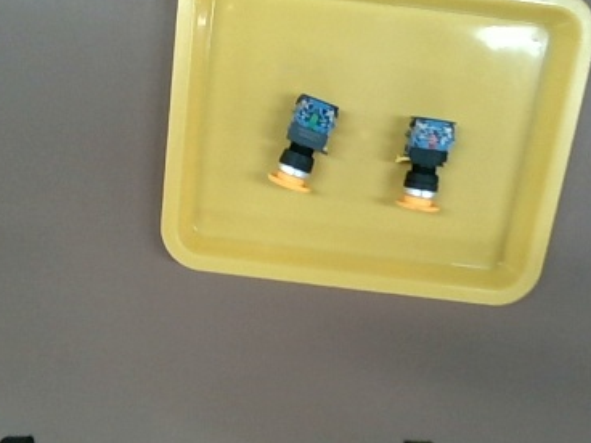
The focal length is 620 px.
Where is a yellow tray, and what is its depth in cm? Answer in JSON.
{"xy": [392, 45], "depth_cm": 52.0}
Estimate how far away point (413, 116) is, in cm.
53.4
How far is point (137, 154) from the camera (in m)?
0.550
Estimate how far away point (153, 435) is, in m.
0.620
